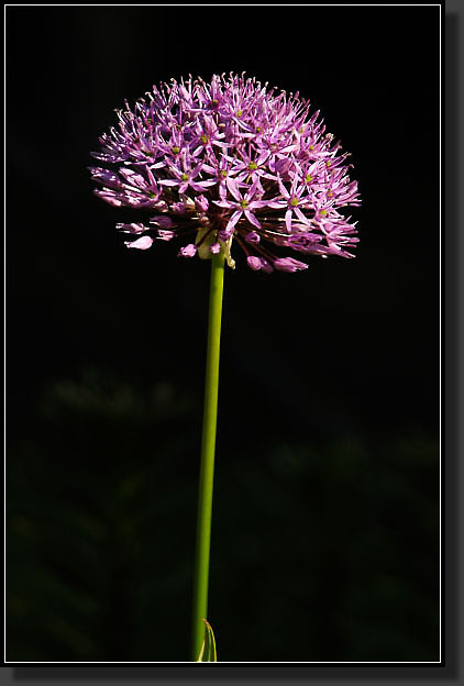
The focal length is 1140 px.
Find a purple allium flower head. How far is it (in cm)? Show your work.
Pixel: (230, 173)
Opposite edges: (100, 140), (360, 203)
Size in the image = √((360 - 100)² + (203 - 140)²) = 268 px
True size ≈ 9.8 cm
Distance from the camera = focal length · true size / size in the image = 1140 · 9.8 / 268 = 41.7 cm
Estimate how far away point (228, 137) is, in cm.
41.0
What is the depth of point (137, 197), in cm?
41.4
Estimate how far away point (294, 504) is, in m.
0.548
